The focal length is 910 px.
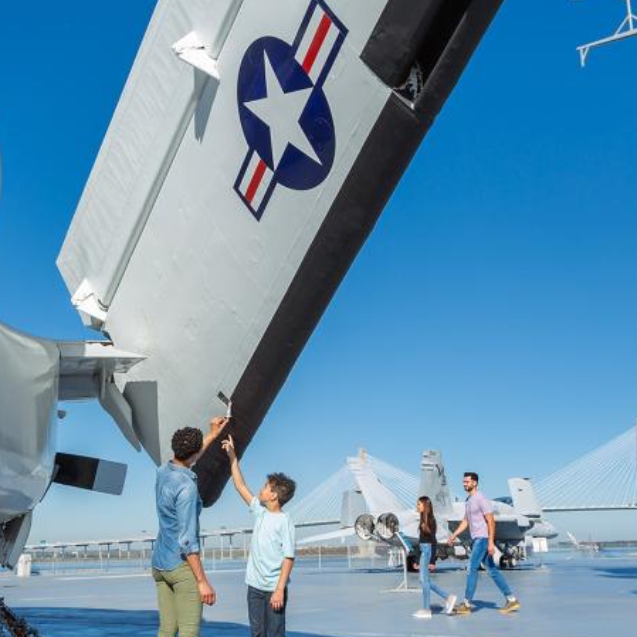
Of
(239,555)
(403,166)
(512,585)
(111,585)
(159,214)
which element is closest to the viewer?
(403,166)

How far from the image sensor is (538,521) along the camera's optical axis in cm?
3486

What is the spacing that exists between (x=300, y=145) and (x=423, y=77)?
38.5 inches

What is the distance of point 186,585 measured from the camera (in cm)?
584

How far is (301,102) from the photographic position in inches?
247

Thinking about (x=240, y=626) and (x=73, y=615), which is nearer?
(x=240, y=626)

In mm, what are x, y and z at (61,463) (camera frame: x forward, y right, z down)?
(8701, -2488, 1402)

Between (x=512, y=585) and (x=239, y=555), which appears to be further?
(x=239, y=555)

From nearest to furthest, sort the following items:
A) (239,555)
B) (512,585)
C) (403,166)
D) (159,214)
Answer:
(403,166)
(159,214)
(512,585)
(239,555)

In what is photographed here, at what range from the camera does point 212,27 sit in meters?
6.55

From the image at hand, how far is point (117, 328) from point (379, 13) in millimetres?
3795

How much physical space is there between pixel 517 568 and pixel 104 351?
22.4 meters

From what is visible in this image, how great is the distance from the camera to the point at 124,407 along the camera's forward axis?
825 centimetres

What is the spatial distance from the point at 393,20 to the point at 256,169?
1.51 m

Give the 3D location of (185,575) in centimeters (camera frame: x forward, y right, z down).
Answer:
(586, -86, 165)

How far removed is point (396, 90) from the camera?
593 cm

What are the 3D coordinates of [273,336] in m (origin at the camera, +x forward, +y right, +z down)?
(6.88, -0.35, 0.14)

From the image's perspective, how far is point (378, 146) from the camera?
611cm

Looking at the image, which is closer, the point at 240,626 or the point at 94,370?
the point at 94,370

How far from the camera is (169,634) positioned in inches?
231

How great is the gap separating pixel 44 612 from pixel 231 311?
10.9 metres

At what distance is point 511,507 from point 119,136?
86.3 ft

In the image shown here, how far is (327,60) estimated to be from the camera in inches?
239
